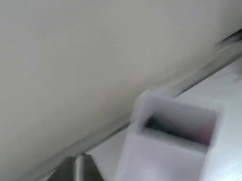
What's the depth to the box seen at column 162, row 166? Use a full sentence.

The distance from the camera to the box seen at column 162, row 166 is 35.8 centimeters.

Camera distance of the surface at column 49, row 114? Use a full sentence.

From where the picture was taken, the surface at column 49, row 114 is about 41.2 centimeters away.

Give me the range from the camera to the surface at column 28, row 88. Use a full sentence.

In camera coordinates, the surface at column 28, row 88 has a depth of 35.9 centimeters.

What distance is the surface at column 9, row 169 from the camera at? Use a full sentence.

The z-distance from the camera to the surface at column 9, row 169 is 45.0 centimeters.

